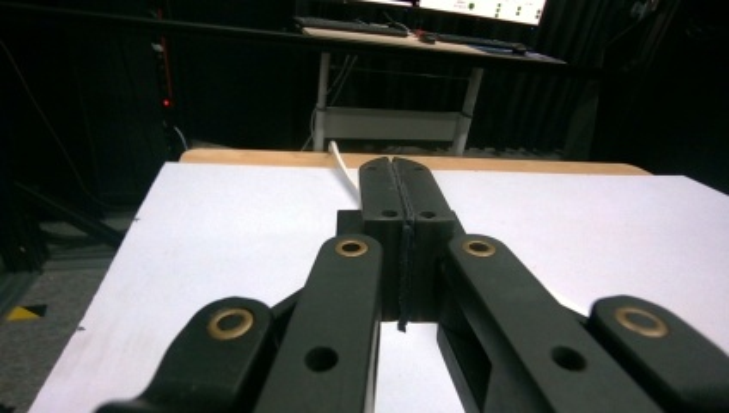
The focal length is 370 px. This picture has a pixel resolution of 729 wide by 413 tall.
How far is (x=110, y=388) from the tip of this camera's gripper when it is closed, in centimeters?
19.6

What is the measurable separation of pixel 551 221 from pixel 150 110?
1386 mm

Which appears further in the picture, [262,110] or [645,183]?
[262,110]

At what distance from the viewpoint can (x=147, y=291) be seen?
26.1 cm

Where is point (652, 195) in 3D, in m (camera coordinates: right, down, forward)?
(0.424, -0.017, 0.545)

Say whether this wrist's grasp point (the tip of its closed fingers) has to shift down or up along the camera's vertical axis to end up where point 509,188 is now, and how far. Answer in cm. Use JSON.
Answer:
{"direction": "up", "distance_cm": 2.7}

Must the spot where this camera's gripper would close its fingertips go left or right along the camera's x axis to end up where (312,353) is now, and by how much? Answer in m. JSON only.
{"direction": "left", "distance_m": 0.017}

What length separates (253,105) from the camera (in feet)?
6.52

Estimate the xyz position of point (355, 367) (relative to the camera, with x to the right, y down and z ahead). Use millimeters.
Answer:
(-1, 22, 50)

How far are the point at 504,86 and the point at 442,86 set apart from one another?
2.038ft

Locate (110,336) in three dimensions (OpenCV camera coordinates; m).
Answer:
(-0.156, 0.080, 0.227)

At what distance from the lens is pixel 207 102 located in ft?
6.47

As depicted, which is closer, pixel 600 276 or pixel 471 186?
pixel 600 276

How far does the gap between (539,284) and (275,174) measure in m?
0.41

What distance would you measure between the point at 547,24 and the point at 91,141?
251.1 centimetres

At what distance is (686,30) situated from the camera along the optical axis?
1274 millimetres

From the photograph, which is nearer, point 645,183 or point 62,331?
point 645,183

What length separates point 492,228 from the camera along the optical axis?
0.40 metres

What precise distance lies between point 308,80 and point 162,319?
190.1 cm

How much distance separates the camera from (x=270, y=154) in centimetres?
55.1

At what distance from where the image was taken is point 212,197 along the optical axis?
0.39 meters

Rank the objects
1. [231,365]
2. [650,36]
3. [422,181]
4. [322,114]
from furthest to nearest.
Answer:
[322,114]
[650,36]
[422,181]
[231,365]

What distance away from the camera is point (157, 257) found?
11.58 inches

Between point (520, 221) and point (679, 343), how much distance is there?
1.286ft

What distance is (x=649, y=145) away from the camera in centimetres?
143.6

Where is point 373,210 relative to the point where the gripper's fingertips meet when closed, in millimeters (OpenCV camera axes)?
(-8, -1, -23)

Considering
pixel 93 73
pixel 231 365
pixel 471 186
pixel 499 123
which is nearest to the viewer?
pixel 231 365
